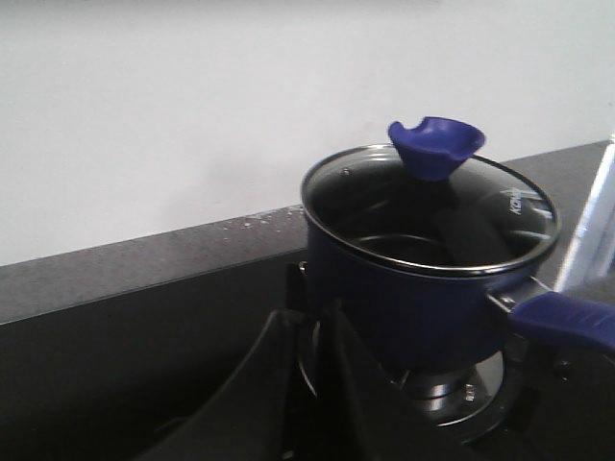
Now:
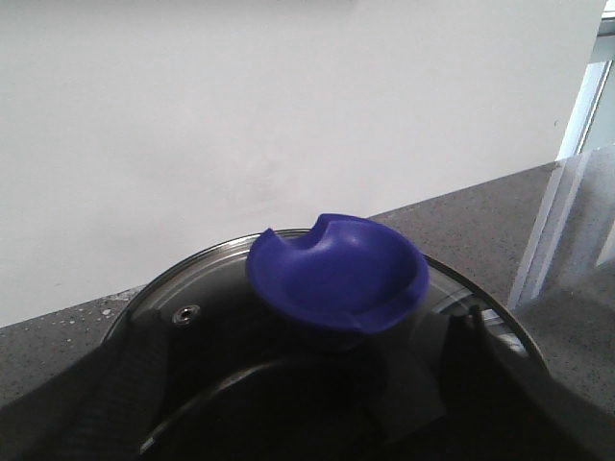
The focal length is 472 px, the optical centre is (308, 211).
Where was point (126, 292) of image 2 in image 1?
[258, 214]
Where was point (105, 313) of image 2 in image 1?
[246, 225]
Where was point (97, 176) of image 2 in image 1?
[250, 124]
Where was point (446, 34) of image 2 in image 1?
[510, 24]
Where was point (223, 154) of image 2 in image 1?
[332, 114]
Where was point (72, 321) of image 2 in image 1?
[225, 228]
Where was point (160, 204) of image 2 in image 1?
[287, 148]
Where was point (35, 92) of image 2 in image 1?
[220, 63]
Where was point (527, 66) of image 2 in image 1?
[581, 52]
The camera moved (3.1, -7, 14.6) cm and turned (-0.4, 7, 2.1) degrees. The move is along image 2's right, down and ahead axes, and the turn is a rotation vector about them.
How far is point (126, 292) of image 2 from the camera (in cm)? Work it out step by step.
Same point in image 1: (258, 214)
Lens distortion: small
Corrected for the turn = (258, 214) rotated by (0.4, -7, -2.1) degrees = (199, 214)
Disparity in y = 214 - 292 = -78 px
Pixels from centre = 214 - 211 = 3 px
Depth = (focal length × move down - pixels from centre × move ahead) / disparity = (472 × (-7) - 3 × 14.6) / (-78) = (-3304 - 43.8) / (-78) = -3347.8 / (-78) = 42.9 cm
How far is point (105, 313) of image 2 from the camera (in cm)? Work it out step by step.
Same point in image 1: (246, 225)
Lens distortion: small
Corrected for the turn = (246, 225) rotated by (0.4, -7, -2.1) degrees = (187, 225)
Disparity in y = 225 - 313 = -88 px
Pixels from centre = 225 - 211 = 14 px
Depth = (focal length × move down - pixels from centre × move ahead) / disparity = (472 × (-7) - 14 × 14.6) / (-88) = (-3304 - 204.4) / (-88) = -3508.4 / (-88) = 39.9 cm
